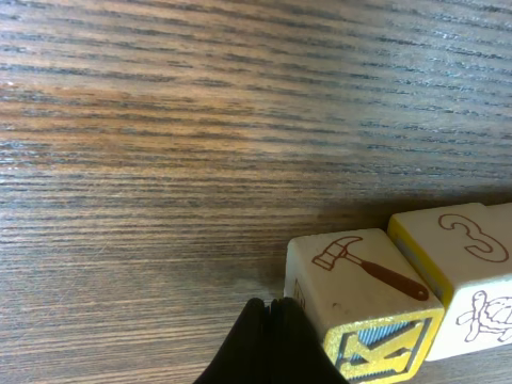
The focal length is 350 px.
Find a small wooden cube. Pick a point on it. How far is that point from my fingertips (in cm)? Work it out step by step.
Where the fingertips would meet: at (270, 315), depth ≈ 9.5 cm
Small wooden cube: at (492, 278), depth ≈ 7.8 cm
Ahead = object depth - fingertip depth = 7.8 - 9.5 = -1.7 cm
Right of the fingertips ≈ 5.1 cm
Down from the fingertips ≈ -1.4 cm
Straight-line distance = √(ahead² + right² + down²) = √((-1.7)² + 5.1² + (-1.4)²) = 5.6 cm
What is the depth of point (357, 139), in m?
0.085
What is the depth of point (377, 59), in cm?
7.6
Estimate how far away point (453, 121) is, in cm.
8.9
